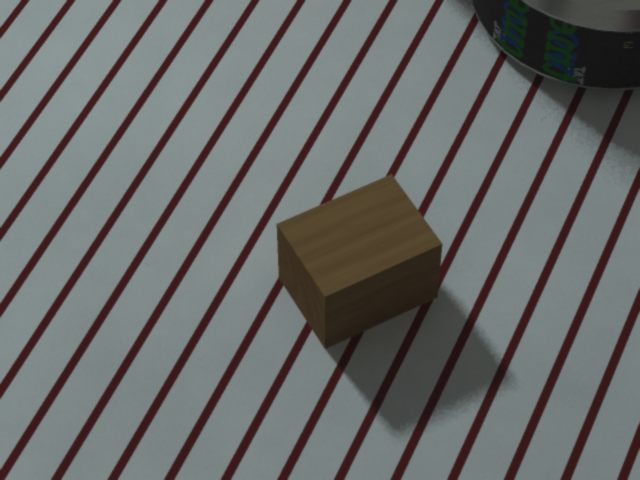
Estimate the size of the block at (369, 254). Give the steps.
Actual size ≈ 4.6 cm
Opposite edges: (288, 292), (429, 227)
Size in the image = √((429 - 288)² + (292 - 227)²) = 155 px
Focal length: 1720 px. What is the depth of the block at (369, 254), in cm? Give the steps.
Depth = focal length · actual size / size in the image = 1720 · 4.6 / 155 = 51.0 cm
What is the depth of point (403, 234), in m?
0.470
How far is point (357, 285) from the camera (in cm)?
46.2
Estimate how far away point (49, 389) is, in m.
0.472
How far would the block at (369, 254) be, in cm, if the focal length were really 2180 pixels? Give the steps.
Depth = focal length · actual size / size in the image = 2180 · 4.6 / 155 = 64.7 cm
